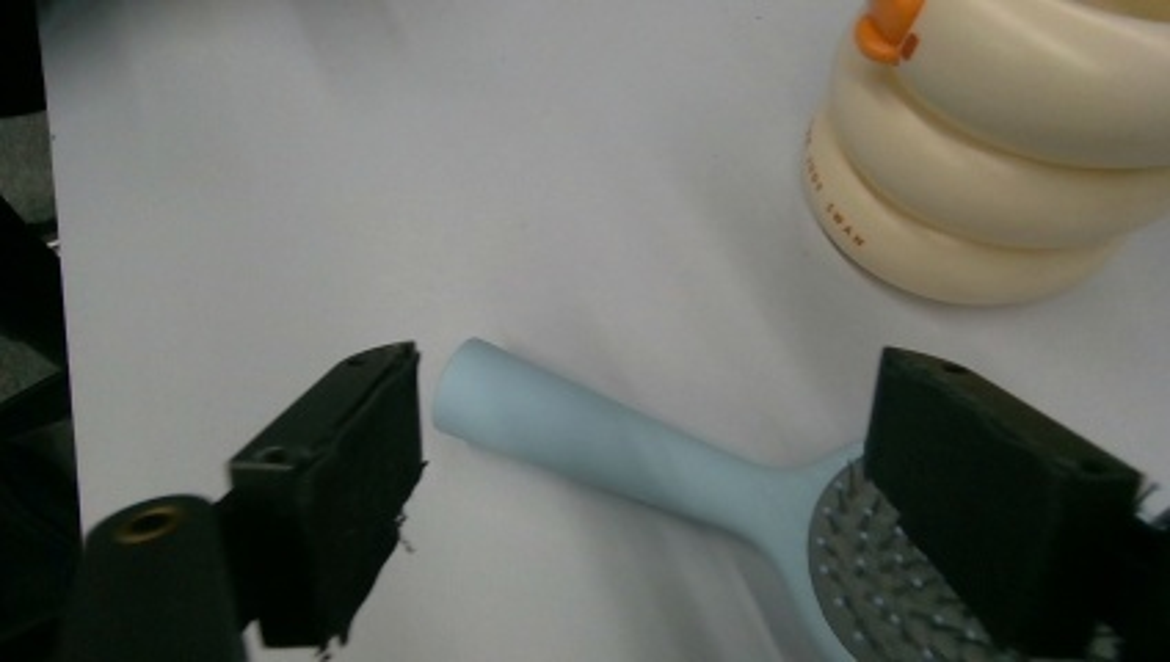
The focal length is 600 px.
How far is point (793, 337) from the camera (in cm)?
20.1
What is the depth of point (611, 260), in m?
0.22
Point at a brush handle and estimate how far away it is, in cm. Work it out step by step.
Position in the image: (509, 406)
Opposite edges: (442, 377), (758, 508)
Size in the image = √((758 − 442)² + (508 − 377)²) = 342 px
Actual size ≈ 9.7 cm
Distance from the camera = focal length × actual size / size in the image = 600 × 9.7 / 342 = 17.0 cm
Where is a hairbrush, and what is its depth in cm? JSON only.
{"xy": [884, 610], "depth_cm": 14.2}
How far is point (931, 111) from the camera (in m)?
0.15
